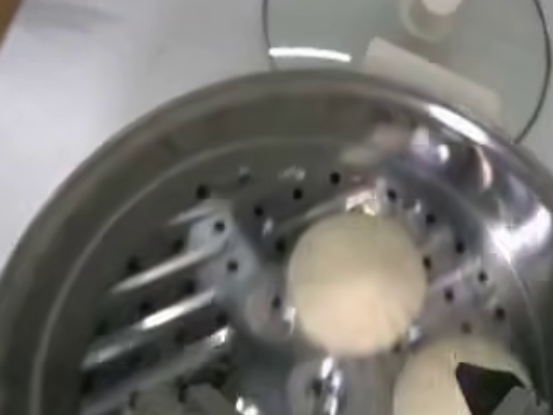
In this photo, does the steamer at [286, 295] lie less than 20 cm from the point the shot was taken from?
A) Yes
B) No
B

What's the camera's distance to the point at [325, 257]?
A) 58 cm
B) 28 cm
B

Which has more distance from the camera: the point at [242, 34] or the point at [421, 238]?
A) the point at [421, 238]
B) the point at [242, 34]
B

